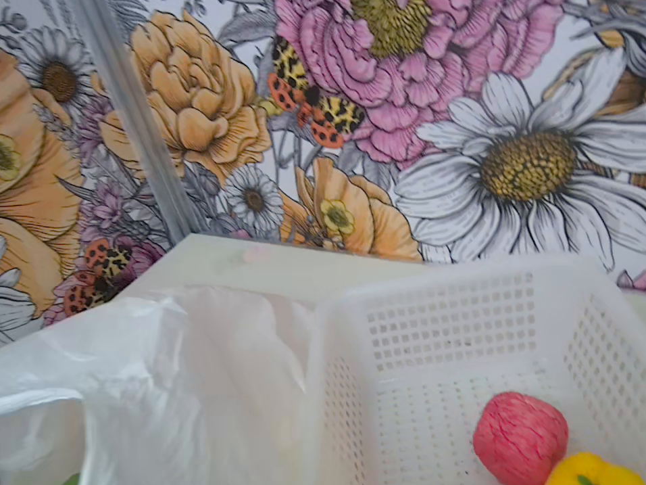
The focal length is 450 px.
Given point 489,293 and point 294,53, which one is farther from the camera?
point 294,53

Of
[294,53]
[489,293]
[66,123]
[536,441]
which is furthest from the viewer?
[66,123]

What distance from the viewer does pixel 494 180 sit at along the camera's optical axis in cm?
56.2

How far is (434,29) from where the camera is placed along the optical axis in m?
0.52

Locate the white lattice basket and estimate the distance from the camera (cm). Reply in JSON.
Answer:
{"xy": [459, 281], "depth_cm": 45.0}

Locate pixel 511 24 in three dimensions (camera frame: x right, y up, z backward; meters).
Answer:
(0.189, 0.202, -0.473)

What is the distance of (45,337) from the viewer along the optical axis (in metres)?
0.29

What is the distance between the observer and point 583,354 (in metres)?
0.41

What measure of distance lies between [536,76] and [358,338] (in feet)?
1.03

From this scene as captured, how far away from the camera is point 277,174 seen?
2.454ft

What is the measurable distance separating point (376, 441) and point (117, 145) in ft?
2.15

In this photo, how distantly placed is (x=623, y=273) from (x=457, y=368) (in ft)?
0.79

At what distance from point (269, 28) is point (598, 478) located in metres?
0.58

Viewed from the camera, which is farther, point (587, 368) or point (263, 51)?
point (263, 51)

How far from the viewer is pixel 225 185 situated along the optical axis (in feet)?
2.72

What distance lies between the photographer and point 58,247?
0.73 m

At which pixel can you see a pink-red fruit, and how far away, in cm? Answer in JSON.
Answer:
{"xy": [519, 442], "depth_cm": 33.3}

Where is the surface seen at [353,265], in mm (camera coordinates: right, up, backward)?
(46, -36, -682)

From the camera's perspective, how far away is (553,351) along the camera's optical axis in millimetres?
448
